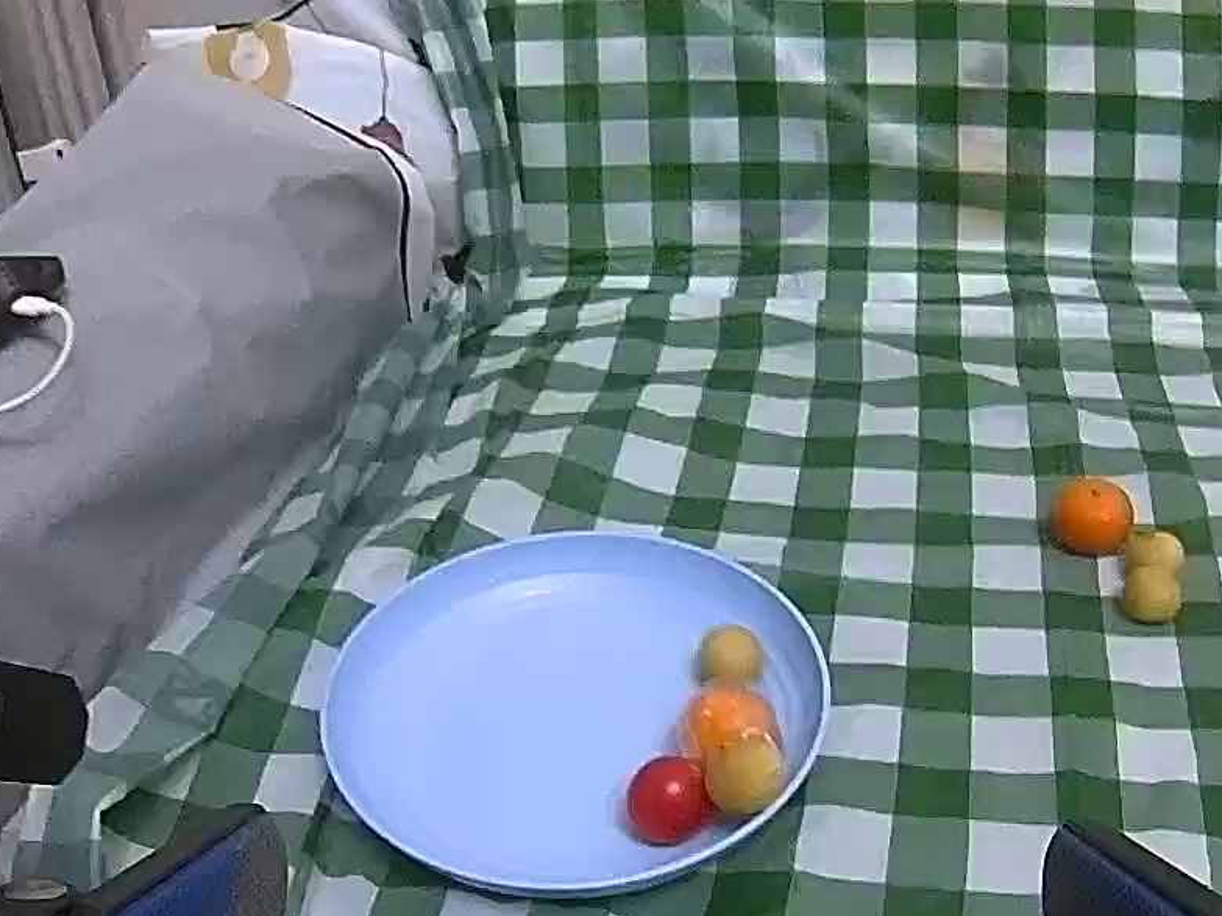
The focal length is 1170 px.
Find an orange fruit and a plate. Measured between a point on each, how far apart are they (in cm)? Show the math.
Orange fruit: at (1087, 518), depth: about 52.8 cm
Plate: at (498, 701), depth: about 47.5 cm
Gap across the image: about 27.8 cm
Depth gap = 52.8 - 47.5 = 5.3 cm
Total distance = sqrt(gap across the image^2 + depth gap^2) = sqrt(27.8^2 + 5.3^2) = 28.3 cm
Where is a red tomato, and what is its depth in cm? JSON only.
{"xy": [662, 799], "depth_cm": 40.7}
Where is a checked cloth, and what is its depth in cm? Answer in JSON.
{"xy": [957, 88], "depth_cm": 72.3}
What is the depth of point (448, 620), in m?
0.510
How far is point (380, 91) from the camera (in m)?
0.742
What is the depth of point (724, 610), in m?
0.504
